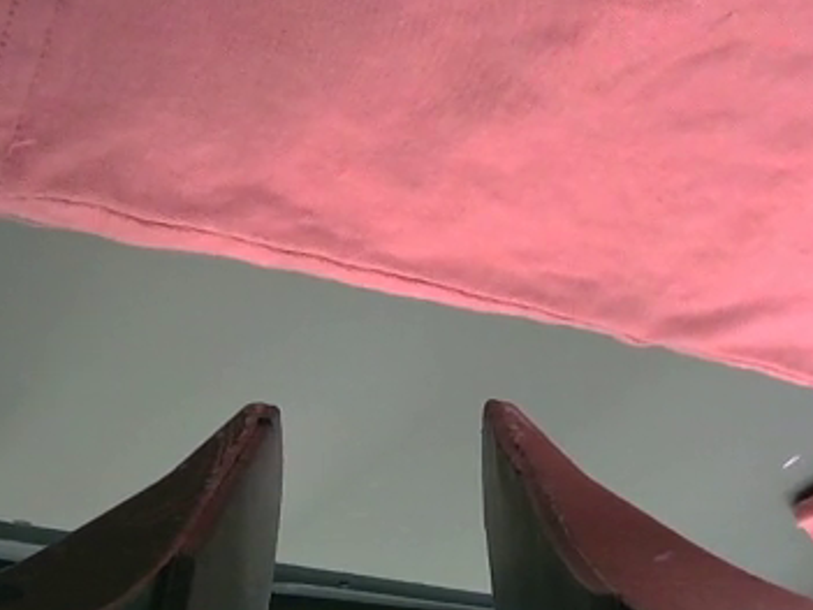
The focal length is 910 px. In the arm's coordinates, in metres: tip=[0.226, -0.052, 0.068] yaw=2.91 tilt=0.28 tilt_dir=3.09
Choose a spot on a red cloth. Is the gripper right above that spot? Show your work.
Red cloth: pixel (698, 52)
Where the gripper would land: (305, 210)
Offset right in the image ≈ 0.082 m
Offset up in the image ≈ 0.024 m
Image right, in the arm's axes = (cos(yaw), sin(yaw)) = (cos(2.91), sin(2.91)) = (-0.973, 0.230)
Image up, in the arm's axes = (-sin(yaw), cos(yaw)) = (-0.230, -0.973)
Move = offset right × image right + offset up × image up = 0.082 × (-0.973, 0.230) + 0.024 × (-0.230, -0.973) = (-0.085, -0.004) m
Target = tip + move = (0.226, -0.052) + (-0.085, -0.004) = (0.141, -0.056) m
Distance to move = √((-0.085)² + (-0.004)²) = 0.085 m
Lined up (within 0.02 m)? 0.085 ≥ 0.02, so no
